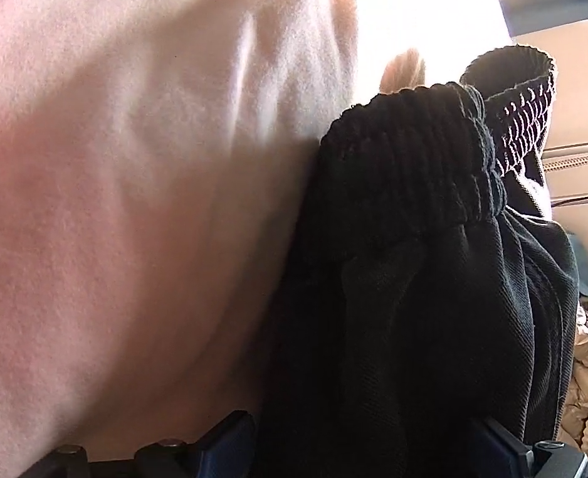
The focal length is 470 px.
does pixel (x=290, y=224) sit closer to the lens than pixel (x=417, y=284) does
no
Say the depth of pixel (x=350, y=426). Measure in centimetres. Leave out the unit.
12.7
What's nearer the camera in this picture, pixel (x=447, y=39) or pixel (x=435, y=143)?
pixel (x=435, y=143)
